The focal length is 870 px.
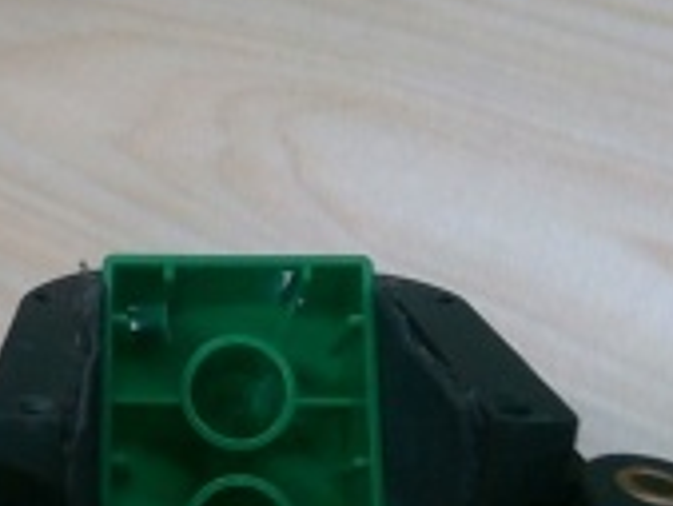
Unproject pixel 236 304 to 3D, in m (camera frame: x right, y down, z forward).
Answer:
(-0.012, 0.006, 0.098)

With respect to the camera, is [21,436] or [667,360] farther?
[667,360]

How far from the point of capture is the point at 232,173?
0.565 ft

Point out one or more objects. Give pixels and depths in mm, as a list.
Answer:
- green brick (236, 476): 84 mm

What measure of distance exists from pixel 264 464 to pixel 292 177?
9.0cm

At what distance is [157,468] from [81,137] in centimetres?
10.4

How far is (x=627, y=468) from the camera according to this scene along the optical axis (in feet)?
0.252

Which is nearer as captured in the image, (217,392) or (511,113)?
(217,392)

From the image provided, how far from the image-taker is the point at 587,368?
0.159 m

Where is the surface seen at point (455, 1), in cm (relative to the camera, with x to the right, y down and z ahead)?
(2.4, -5.3, 19.3)

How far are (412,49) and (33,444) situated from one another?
0.138 metres

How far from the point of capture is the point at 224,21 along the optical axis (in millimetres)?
189

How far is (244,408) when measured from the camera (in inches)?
3.57

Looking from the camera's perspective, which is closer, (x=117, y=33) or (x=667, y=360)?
(x=667, y=360)

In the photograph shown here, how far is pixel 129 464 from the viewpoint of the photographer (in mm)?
87

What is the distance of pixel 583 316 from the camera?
16.3 cm

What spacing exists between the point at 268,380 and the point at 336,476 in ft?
0.040

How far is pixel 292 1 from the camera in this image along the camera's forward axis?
0.628 ft
